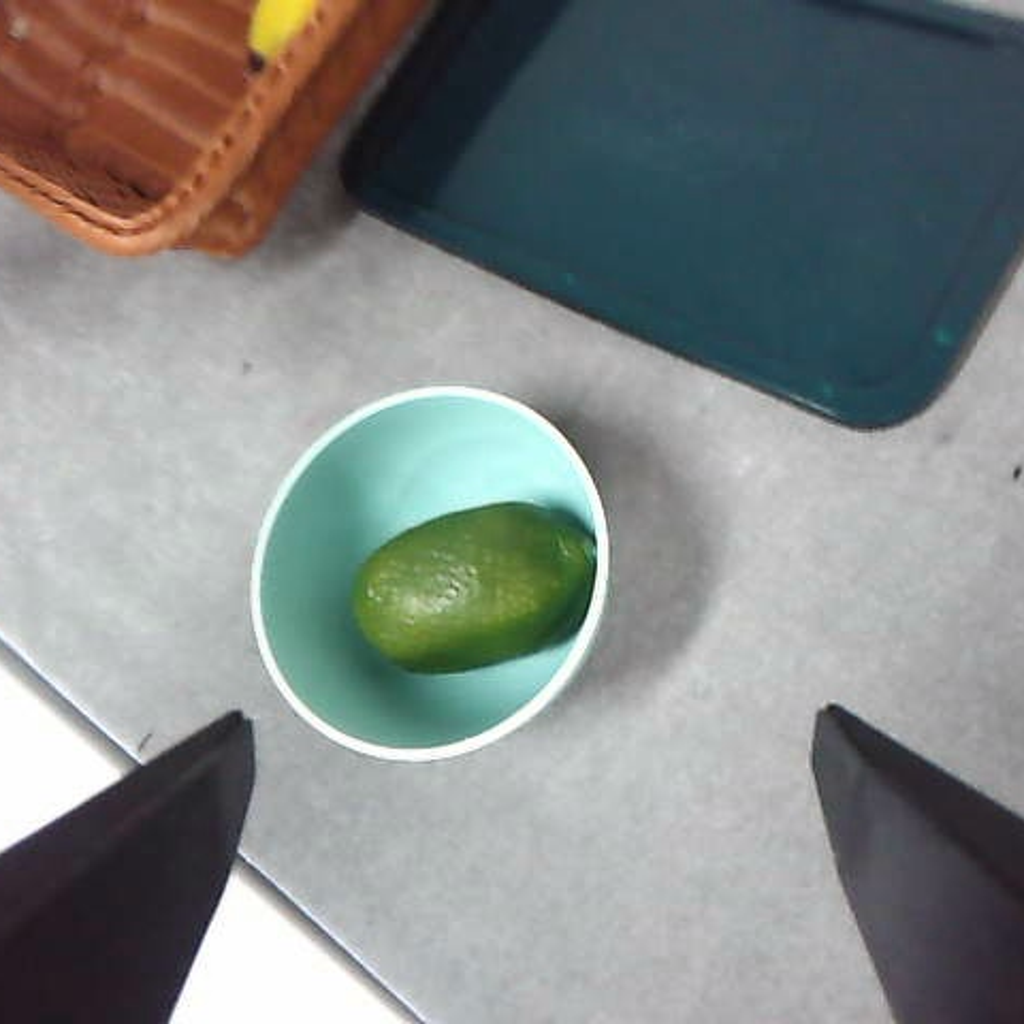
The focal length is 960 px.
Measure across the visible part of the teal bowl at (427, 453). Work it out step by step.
Actual span: about 11.9 cm
Opposite edges: (296, 709), (566, 439)
Span in pixels = sqrt((566 - 296)^2 + (709 - 439)^2) = 382 px
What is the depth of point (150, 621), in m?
0.392
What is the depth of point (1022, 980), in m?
0.079
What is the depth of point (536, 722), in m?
0.335
